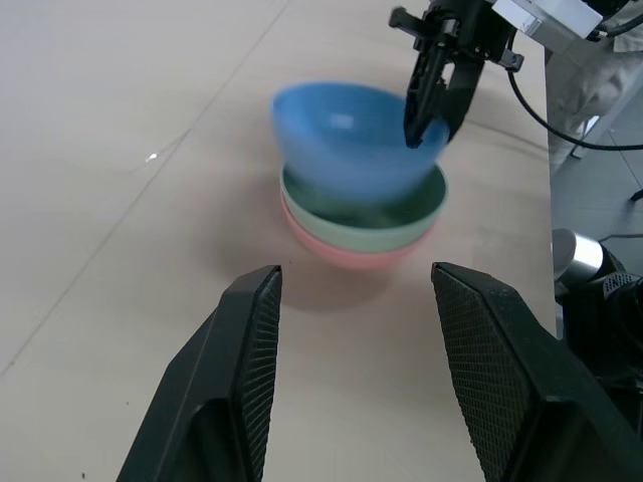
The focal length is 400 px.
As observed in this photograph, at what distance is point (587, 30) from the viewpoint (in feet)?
0.719

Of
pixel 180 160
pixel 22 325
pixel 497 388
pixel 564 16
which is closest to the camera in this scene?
pixel 497 388

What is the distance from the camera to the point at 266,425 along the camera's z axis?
2.95 inches

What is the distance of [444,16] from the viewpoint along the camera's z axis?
272mm

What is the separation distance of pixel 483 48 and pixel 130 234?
32.0cm

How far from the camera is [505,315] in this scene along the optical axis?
69mm

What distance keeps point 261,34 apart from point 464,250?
40.7cm

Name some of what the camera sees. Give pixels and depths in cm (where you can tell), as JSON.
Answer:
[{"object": "green bowl", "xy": [422, 206]}, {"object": "pink bowl", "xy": [354, 260], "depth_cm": 28.5}]

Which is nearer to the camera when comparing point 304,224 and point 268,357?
point 268,357

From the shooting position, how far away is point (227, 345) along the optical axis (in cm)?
6.5

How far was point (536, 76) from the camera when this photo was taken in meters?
0.513

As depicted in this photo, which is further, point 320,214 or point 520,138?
point 520,138

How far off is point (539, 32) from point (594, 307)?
0.338 metres

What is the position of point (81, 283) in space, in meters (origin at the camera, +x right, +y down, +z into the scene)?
(-0.194, 0.033, 0.318)

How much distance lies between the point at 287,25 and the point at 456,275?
0.573 meters

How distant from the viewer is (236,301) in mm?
75

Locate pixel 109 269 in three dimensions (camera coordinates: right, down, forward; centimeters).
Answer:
(-17.6, 2.2, 32.6)

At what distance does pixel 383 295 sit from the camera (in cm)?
31.7
